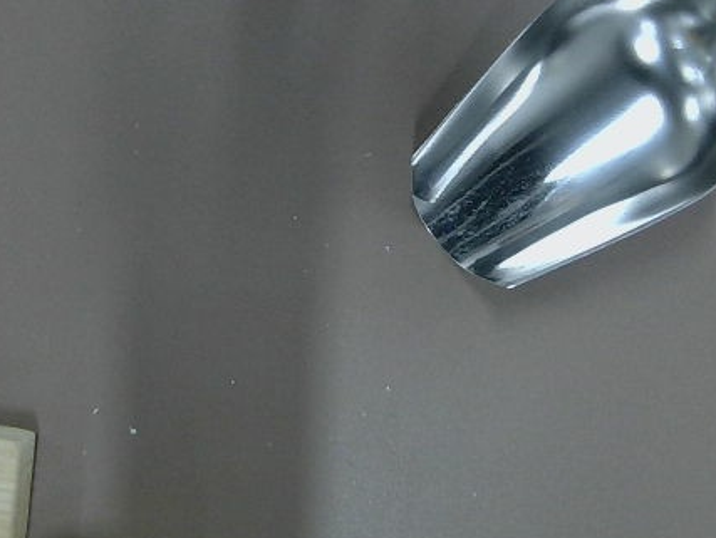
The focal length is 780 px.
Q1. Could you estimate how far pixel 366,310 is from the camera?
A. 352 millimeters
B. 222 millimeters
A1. A

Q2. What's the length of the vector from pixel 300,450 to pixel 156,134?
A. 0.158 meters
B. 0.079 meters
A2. A

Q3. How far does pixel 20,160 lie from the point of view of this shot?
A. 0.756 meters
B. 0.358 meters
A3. B

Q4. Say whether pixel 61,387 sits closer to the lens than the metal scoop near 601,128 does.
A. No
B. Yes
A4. A

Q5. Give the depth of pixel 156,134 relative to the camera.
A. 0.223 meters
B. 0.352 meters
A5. B

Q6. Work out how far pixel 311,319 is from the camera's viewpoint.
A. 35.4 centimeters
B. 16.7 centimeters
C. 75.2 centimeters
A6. A

